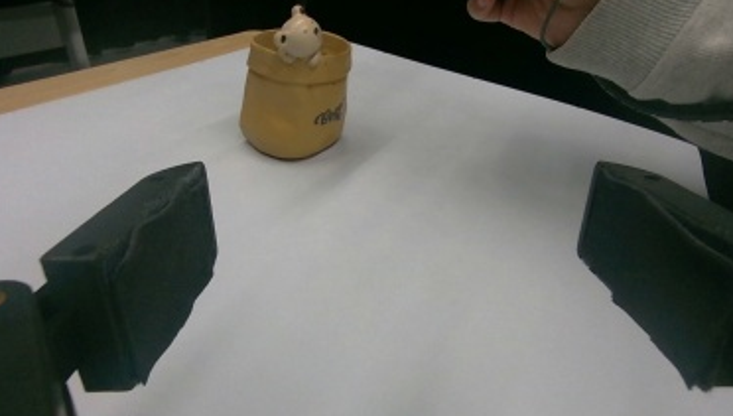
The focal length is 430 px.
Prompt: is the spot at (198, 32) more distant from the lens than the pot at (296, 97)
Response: Yes

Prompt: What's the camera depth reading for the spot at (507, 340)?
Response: 215 millimeters

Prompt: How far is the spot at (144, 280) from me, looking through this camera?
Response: 68 millimeters

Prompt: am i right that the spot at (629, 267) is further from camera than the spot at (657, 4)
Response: No

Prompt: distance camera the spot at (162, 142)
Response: 326 millimeters

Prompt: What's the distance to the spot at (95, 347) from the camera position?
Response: 64 millimeters

